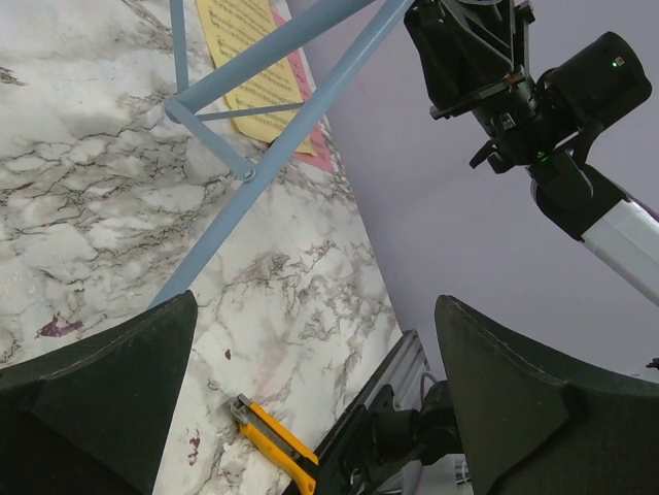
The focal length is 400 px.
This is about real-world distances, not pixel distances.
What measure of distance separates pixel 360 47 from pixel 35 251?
236 mm

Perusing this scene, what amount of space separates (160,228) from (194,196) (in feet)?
0.197

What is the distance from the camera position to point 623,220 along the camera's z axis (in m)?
0.363

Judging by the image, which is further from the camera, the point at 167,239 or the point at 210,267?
the point at 210,267

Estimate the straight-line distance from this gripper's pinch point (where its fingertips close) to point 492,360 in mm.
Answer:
70

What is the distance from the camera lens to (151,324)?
11.3 centimetres

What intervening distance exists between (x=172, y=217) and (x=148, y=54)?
6.74 inches

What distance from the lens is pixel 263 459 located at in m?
0.365

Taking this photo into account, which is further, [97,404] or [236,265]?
[236,265]

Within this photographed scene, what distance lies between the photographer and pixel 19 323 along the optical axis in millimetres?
230

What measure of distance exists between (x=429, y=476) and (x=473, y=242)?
1.357 feet

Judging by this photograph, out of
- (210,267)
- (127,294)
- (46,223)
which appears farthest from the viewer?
(210,267)

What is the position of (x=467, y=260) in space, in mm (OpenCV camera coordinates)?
(252, 15, 753)

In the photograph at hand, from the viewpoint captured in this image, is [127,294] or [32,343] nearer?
[32,343]

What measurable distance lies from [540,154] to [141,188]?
0.361 meters

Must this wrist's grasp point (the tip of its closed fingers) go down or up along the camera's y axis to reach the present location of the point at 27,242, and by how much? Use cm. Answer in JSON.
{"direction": "up", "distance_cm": 2.5}

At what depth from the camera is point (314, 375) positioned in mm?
477

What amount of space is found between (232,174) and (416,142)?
41.6 cm

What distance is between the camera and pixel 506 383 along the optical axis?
0.294ft

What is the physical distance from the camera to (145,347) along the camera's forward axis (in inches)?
4.31

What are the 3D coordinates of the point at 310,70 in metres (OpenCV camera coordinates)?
(-0.045, -0.363, 0.802)

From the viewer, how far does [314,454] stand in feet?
1.334

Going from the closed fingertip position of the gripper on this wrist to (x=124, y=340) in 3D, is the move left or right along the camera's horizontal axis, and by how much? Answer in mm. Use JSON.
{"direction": "left", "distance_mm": 45}

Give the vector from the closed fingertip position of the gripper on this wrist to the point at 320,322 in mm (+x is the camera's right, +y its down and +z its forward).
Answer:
(-9, 72, 376)

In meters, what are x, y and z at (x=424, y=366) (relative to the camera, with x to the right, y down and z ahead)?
(0.186, 0.231, 0.818)

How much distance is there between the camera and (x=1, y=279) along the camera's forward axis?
22.9cm

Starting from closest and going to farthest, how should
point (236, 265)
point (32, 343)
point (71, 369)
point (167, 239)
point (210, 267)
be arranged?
point (71, 369) → point (32, 343) → point (167, 239) → point (210, 267) → point (236, 265)
